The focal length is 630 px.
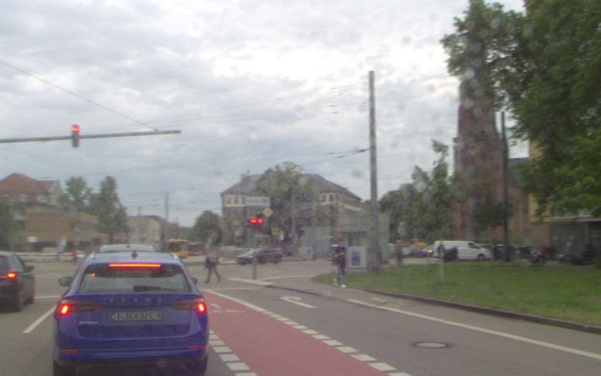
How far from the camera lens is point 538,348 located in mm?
9524

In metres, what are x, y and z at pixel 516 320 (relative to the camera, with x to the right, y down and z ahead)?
(4.69, 2.75, 13.51)

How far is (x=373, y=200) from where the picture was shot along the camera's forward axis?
32.8m

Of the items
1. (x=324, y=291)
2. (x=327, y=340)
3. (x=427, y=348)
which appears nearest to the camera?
(x=427, y=348)

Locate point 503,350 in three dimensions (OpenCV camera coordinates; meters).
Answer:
(3.06, 2.35, 9.36)

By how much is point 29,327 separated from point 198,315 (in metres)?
6.66

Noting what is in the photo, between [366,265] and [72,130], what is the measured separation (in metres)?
16.1

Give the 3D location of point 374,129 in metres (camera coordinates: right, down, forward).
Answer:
(3.85, -2.90, 33.18)

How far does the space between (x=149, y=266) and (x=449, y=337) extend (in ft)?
19.7

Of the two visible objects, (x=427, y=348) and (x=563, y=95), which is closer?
(x=427, y=348)

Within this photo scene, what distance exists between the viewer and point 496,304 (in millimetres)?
15929

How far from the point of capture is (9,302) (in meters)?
15.2

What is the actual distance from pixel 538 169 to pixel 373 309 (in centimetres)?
3187

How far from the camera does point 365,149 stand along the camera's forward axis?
3345 cm

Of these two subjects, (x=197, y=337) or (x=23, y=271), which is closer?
(x=197, y=337)

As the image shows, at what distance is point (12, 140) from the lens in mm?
24132

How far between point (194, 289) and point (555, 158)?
35.7 metres

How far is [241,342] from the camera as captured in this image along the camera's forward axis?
10.1 metres

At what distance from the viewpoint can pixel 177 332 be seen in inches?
264

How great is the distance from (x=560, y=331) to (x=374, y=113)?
74.1 feet

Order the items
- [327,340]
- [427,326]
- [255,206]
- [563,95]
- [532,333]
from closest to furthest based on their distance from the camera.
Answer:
[327,340] → [532,333] → [427,326] → [563,95] → [255,206]

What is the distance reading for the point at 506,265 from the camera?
3974cm

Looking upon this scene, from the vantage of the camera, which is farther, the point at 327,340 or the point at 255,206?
the point at 255,206
